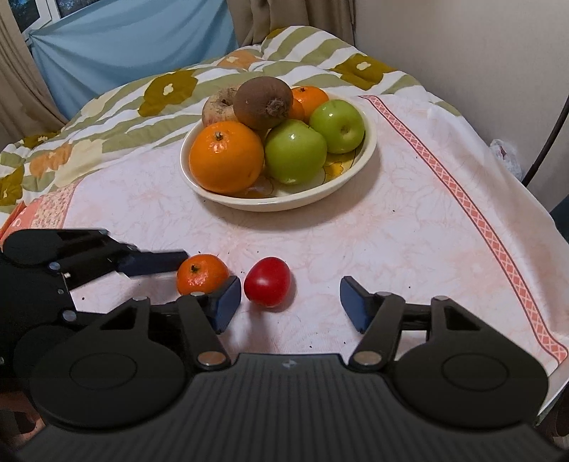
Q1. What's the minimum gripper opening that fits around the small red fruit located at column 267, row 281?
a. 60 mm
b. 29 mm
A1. b.

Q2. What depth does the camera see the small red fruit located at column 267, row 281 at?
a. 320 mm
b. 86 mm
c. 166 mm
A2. c.

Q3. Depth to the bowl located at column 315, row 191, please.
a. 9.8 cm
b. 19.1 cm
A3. b.

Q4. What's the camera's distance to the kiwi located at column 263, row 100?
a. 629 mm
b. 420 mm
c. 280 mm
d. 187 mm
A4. d.

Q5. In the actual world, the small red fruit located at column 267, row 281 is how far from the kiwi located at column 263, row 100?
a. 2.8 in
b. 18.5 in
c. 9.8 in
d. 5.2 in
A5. d.

